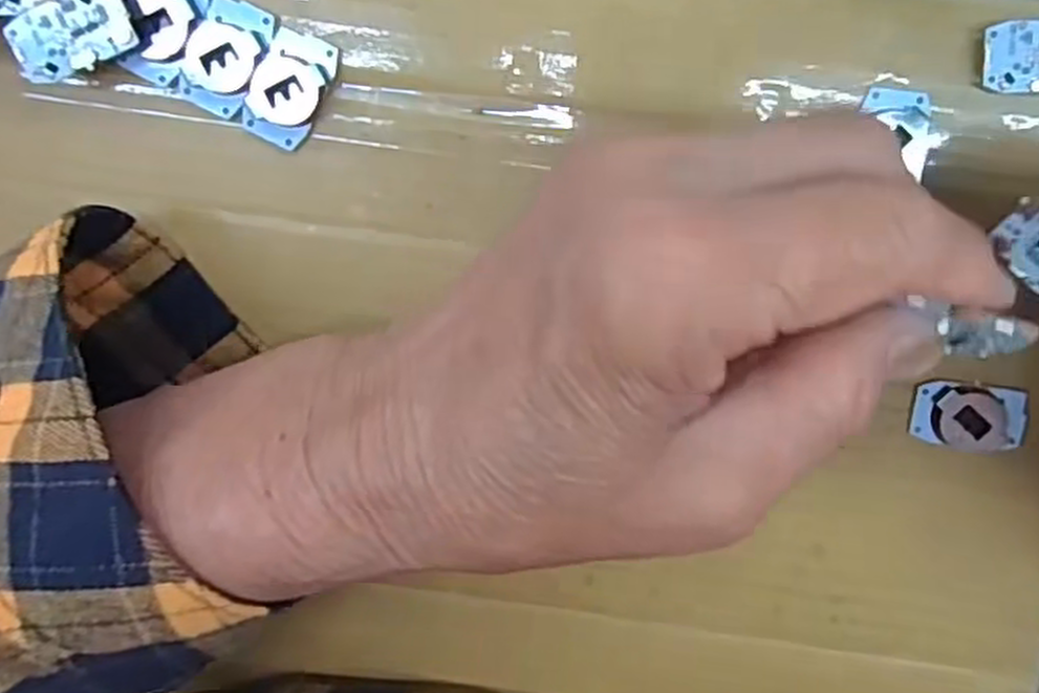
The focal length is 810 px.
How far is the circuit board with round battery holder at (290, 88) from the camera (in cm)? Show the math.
Edge pixels: (313, 35), (263, 141)
Actual span: about 3.0 cm
Span in the image = sqrt((313 - 263)^2 + (141 - 35)^2) = 117 px
Distance from the camera = focal length * actual span / span in the image = 810 * 3.0 / 117 = 20.8 cm
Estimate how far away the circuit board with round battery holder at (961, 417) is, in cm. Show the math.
Edge pixels: (909, 412), (1028, 423)
Actual span: about 3.2 cm
Span in the image = sqrt((1028 - 909)^2 + (423 - 412)^2) = 120 px
Distance from the camera = focal length * actual span / span in the image = 810 * 3.2 / 120 = 21.6 cm
